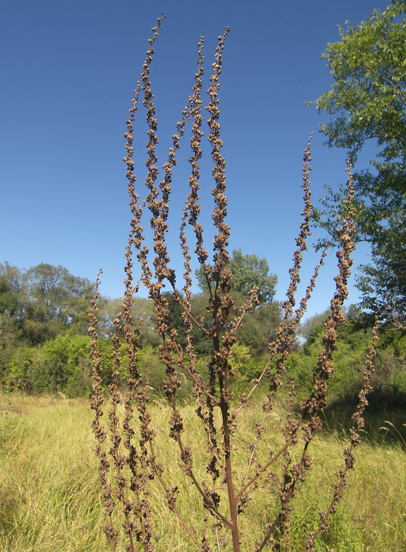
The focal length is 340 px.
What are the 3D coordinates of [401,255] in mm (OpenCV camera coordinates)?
(4692, -475, 7988)

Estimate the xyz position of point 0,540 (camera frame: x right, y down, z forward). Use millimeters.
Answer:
(-1908, 2497, 3184)

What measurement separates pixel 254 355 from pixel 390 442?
681 inches

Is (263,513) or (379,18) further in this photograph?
(379,18)

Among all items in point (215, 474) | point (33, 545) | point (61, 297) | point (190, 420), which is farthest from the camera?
point (61, 297)

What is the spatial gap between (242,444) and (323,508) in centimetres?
304

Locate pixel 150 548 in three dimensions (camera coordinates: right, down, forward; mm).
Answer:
(-198, 1037, 1285)

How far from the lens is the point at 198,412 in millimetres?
1312

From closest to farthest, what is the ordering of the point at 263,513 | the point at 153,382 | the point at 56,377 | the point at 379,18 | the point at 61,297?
the point at 263,513 → the point at 379,18 → the point at 153,382 → the point at 56,377 → the point at 61,297

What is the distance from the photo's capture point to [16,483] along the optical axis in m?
4.22

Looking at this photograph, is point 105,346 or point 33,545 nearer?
point 33,545

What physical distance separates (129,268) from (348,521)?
11.9ft

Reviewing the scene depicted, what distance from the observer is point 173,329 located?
51.5 inches

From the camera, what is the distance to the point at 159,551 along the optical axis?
3.14 metres

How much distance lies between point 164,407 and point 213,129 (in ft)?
25.8

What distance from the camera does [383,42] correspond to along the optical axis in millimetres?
8570

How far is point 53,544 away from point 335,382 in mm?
15422

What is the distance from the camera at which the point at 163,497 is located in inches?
176

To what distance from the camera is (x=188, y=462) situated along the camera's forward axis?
124 cm

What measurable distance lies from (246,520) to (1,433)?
4.57 metres

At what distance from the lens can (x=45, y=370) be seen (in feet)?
64.3

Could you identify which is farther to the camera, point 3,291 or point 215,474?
point 3,291

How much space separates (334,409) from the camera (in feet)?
41.7
